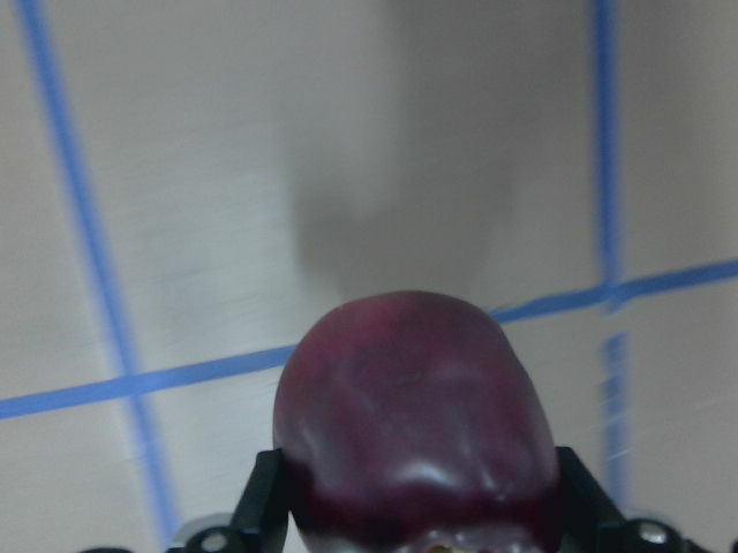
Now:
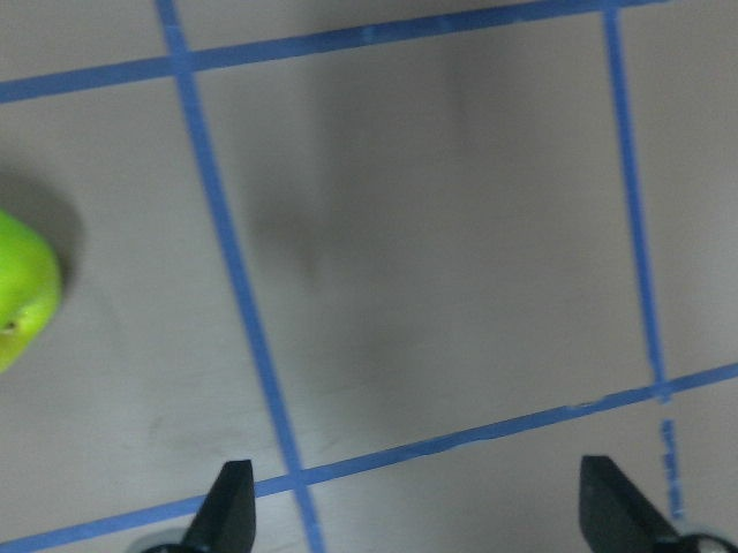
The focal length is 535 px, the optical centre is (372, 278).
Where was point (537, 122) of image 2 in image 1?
out of view
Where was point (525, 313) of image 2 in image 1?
[432, 186]
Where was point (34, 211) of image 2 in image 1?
out of view
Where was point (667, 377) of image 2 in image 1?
[622, 277]
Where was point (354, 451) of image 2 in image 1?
[216, 353]
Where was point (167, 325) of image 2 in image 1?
out of view
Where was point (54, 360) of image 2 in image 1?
out of view
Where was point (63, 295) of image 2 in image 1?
out of view
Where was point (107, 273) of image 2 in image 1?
out of view
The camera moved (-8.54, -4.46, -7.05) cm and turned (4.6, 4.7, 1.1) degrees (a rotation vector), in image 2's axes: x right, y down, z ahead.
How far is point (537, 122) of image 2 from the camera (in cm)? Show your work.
Same point in image 1: out of view, so can't triangulate
Estimated depth ~ 30.5 cm
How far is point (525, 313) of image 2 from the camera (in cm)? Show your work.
Same point in image 1: (432, 186)
Lens distortion: small
Corrected for the turn = (432, 186) rotated by (-4.6, -4.7, -1.1) degrees = (386, 229)
Parallax in x = 386 - 525 = -139 px
Pixels from centre = 386 - 372 = 14 px
Depth = (focal length * move right - pixels from centre * move ahead) / parallax = (535 * (-8.54) - 14 * (-7.05)) / (-139) = (-4568.9 - (-98.7)) / (-139) = -4470.2 / (-139) = 32.2 cm
